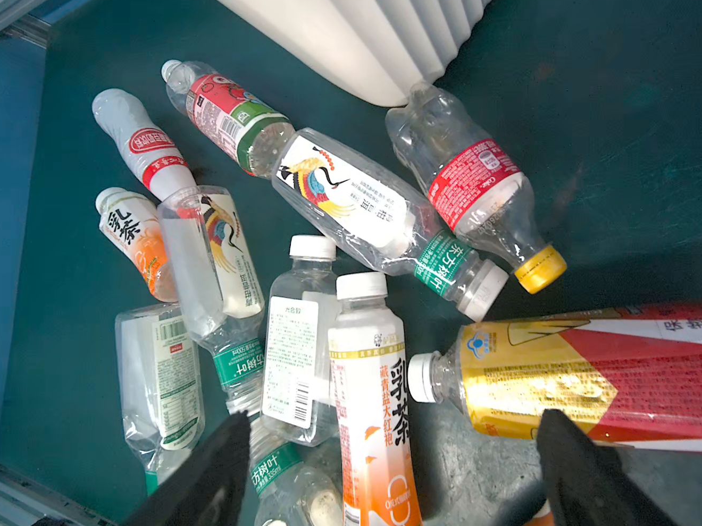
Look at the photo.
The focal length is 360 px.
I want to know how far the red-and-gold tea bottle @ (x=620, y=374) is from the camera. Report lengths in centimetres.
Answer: 17
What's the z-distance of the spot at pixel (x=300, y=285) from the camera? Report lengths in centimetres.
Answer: 31
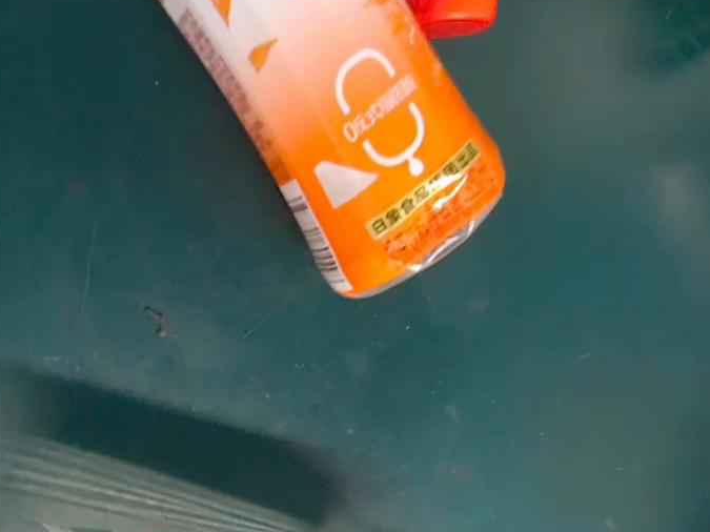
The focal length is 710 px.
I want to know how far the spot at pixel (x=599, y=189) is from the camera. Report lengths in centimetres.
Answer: 29
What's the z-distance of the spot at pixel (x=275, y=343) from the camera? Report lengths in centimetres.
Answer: 23
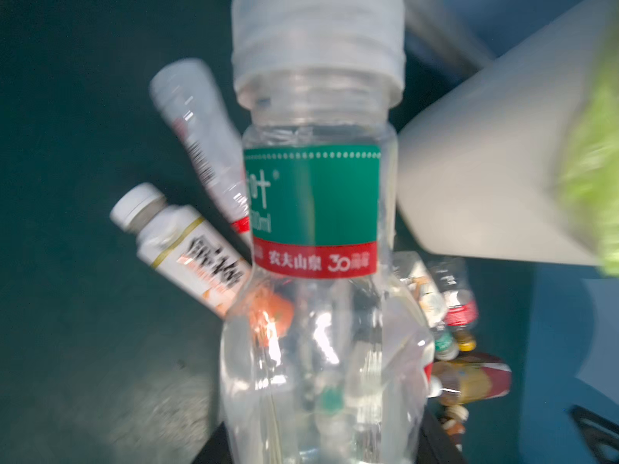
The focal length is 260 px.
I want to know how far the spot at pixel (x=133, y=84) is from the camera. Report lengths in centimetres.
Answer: 27
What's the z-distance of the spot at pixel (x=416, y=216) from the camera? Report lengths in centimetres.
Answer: 38
